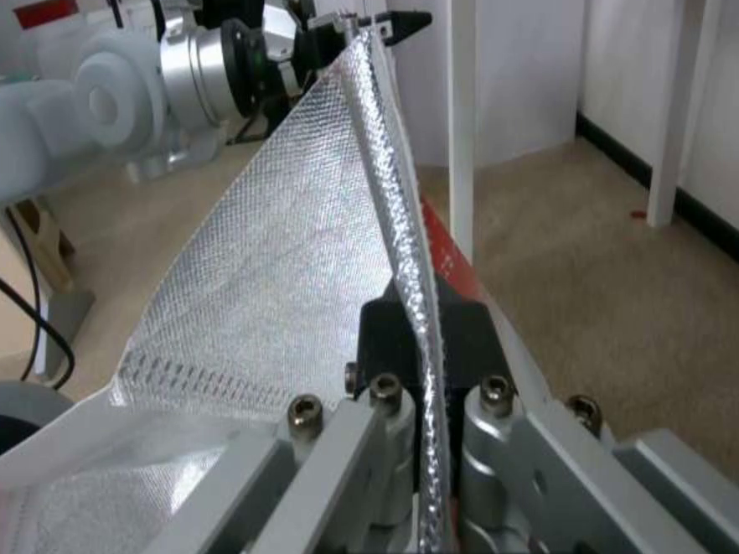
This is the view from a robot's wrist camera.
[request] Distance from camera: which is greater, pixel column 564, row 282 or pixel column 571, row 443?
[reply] Pixel column 564, row 282.
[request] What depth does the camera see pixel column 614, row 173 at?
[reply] 119.8 centimetres.
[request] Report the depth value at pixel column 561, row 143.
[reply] 138.0 centimetres.
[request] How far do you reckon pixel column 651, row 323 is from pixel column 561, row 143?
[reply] 69.8 centimetres.
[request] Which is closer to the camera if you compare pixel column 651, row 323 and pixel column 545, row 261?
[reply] Pixel column 651, row 323.
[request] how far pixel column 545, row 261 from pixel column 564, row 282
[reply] 7.7 centimetres.
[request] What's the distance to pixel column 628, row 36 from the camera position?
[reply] 109.4 centimetres.
